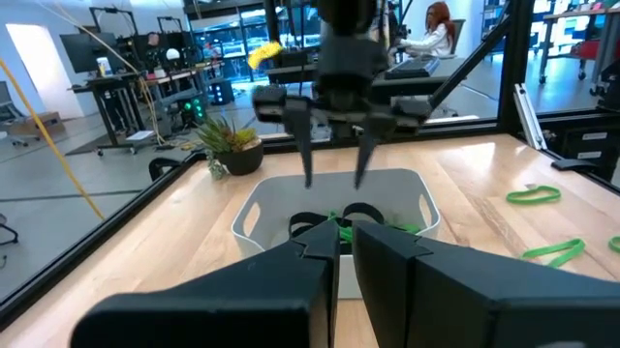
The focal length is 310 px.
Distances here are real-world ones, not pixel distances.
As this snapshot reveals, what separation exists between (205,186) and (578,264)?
575 mm

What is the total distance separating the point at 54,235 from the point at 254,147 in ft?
8.327

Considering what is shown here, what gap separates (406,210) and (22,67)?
582.8 cm

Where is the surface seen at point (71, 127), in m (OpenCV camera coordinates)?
(-3.660, -0.764, 4.707)

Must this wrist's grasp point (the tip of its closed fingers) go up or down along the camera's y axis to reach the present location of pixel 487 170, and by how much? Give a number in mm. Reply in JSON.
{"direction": "up", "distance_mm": 31}

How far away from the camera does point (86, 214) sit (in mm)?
2594

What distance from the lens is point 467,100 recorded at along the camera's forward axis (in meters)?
3.310

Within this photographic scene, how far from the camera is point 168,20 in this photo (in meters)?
4.447

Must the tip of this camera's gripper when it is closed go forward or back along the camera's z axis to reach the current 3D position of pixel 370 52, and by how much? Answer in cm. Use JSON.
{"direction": "forward", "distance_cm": 17.3}

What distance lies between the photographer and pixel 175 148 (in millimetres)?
3823

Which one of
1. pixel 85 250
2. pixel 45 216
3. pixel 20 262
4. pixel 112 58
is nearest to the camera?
pixel 85 250

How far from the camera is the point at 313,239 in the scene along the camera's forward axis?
87 mm

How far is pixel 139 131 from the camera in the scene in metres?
4.226

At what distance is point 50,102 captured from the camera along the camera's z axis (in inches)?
177.30

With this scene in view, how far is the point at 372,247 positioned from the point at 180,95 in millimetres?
4856

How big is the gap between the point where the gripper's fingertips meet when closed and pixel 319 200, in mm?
293

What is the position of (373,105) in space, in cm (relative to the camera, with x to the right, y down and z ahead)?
(6.3, -7.4, 32.5)

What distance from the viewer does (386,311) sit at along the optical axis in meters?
0.071

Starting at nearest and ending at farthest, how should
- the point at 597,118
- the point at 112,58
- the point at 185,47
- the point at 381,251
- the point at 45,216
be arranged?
the point at 381,251 < the point at 597,118 < the point at 45,216 < the point at 112,58 < the point at 185,47

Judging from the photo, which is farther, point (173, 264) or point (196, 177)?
point (196, 177)

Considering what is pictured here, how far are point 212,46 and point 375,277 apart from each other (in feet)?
16.428

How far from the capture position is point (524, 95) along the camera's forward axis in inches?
25.05

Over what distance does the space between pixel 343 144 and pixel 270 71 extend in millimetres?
731

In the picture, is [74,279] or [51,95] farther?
[51,95]

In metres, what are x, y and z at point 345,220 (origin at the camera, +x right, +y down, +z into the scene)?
(0.041, 0.054, 0.392)

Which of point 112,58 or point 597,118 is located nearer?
point 597,118

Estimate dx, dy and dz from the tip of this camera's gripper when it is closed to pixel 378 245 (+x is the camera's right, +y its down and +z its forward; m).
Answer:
(0.007, -0.002, -0.030)
